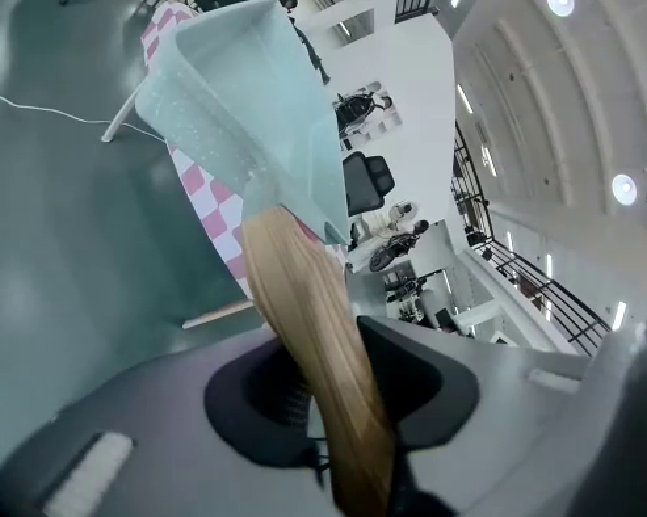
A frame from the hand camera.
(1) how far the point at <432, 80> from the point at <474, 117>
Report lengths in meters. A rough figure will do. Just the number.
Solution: 5.2
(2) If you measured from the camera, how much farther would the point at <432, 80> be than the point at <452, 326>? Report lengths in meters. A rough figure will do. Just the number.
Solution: 2.2
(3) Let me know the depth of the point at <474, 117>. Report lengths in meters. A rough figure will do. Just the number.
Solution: 5.2
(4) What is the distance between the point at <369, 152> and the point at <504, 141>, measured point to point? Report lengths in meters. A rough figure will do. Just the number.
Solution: 6.4
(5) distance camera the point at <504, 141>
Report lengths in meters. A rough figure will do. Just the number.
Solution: 4.7
